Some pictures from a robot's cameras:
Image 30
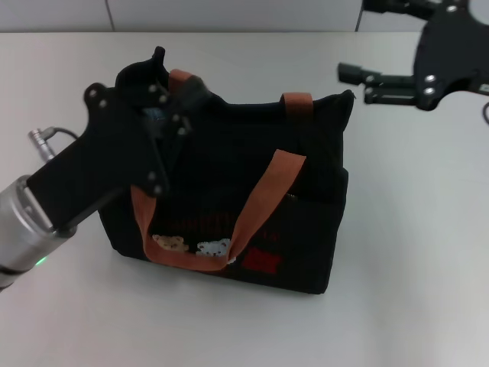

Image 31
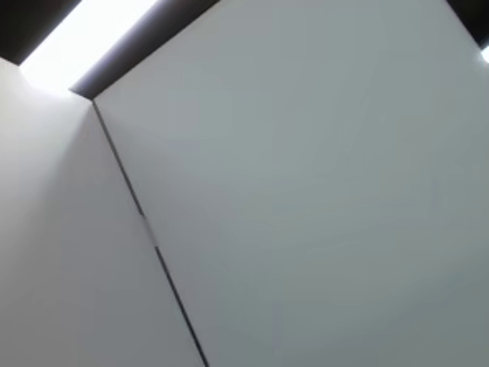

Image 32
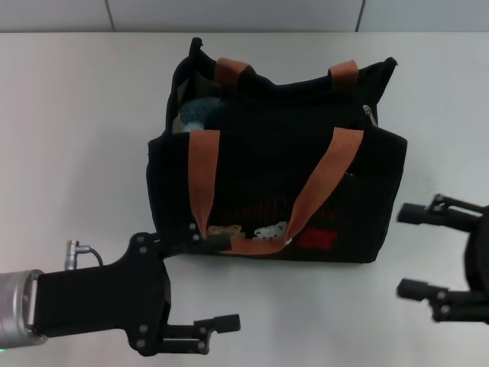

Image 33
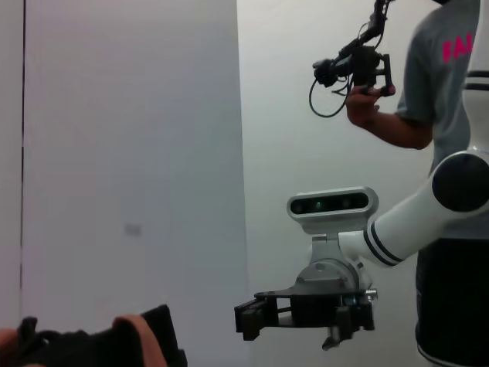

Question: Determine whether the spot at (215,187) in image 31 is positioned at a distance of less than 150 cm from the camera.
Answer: Yes

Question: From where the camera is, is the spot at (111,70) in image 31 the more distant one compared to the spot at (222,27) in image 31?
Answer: Yes

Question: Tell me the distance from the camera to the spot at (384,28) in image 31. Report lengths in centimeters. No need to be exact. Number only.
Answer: 108

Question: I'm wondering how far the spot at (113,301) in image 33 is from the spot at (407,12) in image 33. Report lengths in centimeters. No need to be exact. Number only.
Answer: 180

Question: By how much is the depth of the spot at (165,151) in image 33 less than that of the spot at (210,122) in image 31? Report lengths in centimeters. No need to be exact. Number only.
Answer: 27

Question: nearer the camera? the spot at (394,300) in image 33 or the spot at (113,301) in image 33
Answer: spot at (113,301) in image 33

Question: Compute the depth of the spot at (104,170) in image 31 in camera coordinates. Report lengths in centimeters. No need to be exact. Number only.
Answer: 116

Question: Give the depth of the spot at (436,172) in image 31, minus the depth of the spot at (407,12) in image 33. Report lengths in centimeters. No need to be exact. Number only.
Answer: -107

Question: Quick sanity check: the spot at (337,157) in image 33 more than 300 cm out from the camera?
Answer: No

